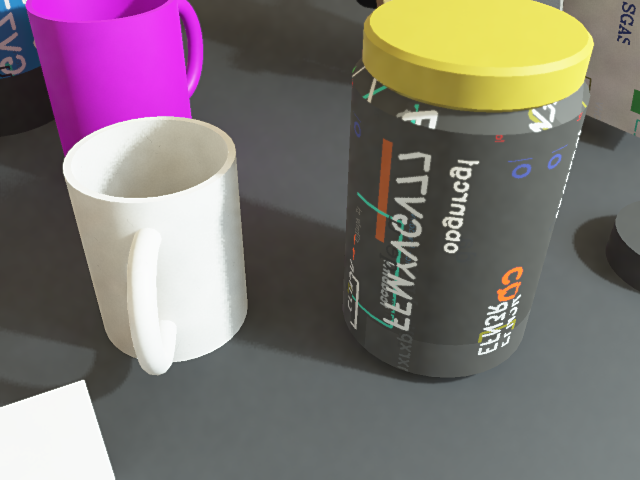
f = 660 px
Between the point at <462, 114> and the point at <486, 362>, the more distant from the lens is the point at <486, 362>.
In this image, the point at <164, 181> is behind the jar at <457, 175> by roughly 4 in.
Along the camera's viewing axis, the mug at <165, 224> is 10 in out.
